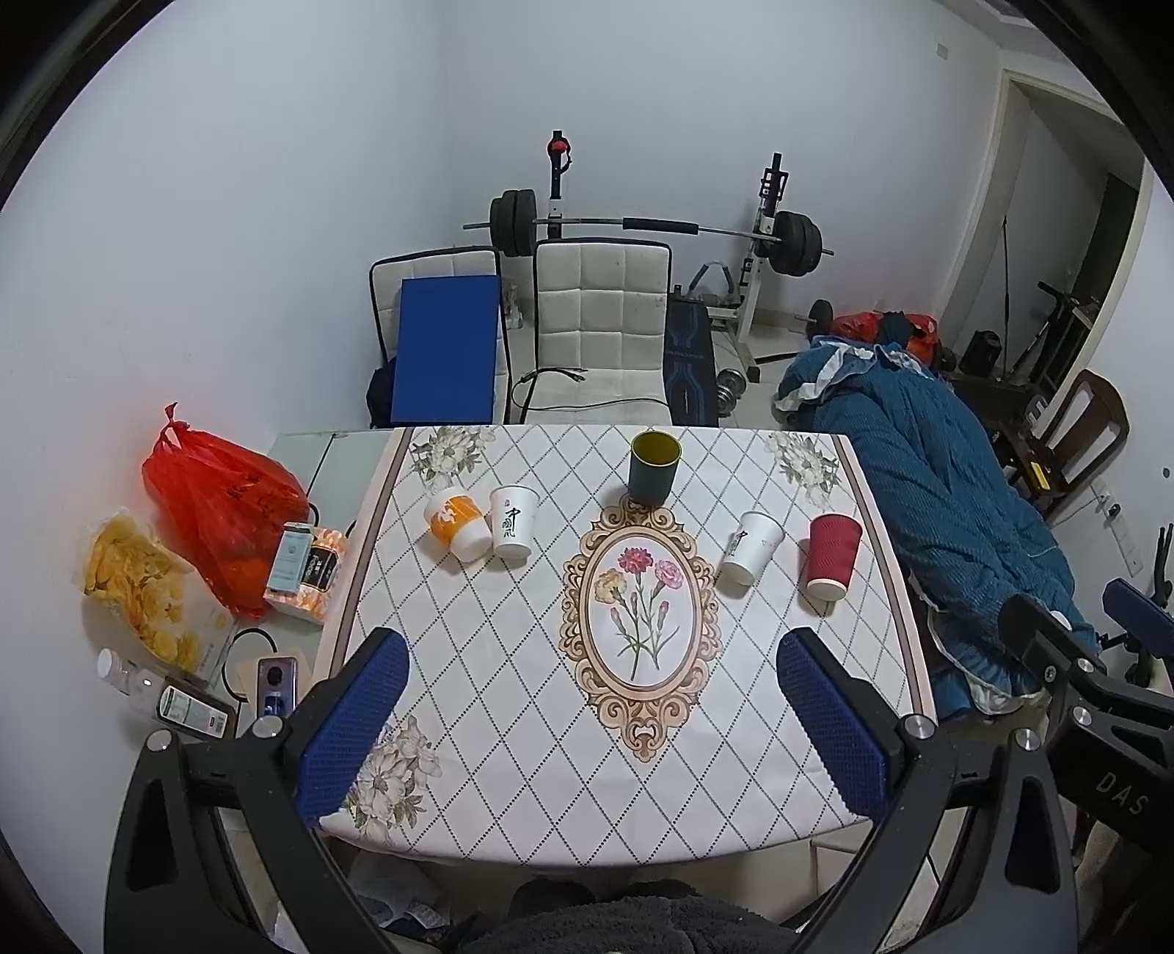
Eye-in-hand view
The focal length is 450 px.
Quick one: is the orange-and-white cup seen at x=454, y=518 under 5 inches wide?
Yes.
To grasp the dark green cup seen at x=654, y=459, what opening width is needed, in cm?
6.4 centimetres.
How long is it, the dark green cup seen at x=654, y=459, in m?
0.113 metres.
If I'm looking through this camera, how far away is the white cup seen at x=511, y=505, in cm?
60.6 centimetres.
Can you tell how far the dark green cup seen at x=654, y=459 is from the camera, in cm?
65.5 centimetres.
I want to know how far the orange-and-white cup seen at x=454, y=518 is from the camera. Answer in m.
0.584 metres.
